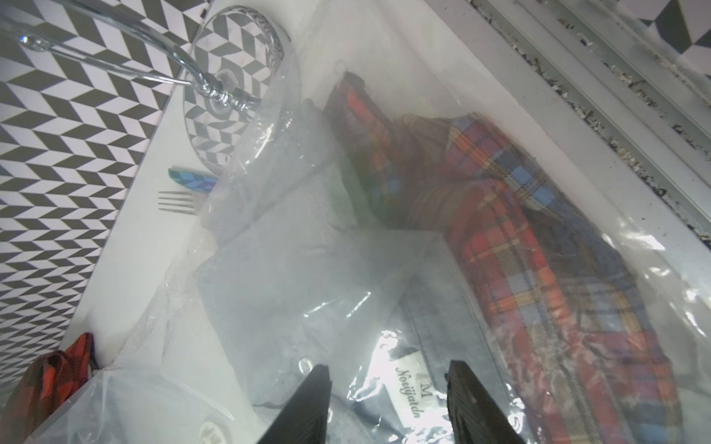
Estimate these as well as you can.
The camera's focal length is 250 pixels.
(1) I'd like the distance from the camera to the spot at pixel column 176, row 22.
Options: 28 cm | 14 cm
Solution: 28 cm
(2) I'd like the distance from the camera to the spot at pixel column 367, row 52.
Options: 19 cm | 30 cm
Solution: 19 cm
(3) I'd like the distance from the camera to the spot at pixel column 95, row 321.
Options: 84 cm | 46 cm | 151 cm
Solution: 46 cm
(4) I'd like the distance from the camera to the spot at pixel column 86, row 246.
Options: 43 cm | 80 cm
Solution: 43 cm
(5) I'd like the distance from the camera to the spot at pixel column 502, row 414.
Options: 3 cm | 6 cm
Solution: 6 cm
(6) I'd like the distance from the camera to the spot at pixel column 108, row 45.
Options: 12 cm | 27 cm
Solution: 27 cm
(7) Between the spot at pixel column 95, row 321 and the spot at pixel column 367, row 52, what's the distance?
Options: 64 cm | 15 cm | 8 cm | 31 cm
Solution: 64 cm
